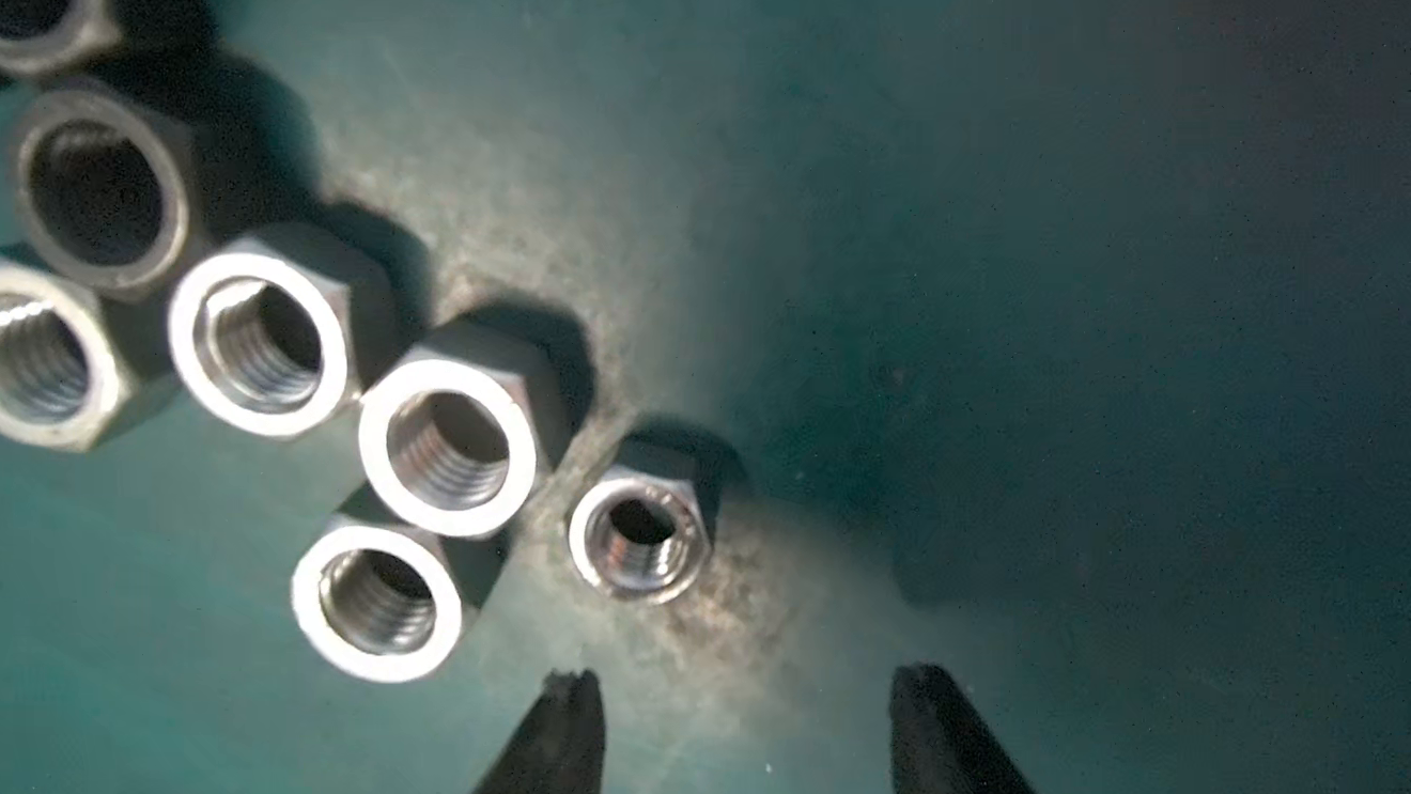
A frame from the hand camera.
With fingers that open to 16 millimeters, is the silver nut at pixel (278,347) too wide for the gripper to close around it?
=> yep
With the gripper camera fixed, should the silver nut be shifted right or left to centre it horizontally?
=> right
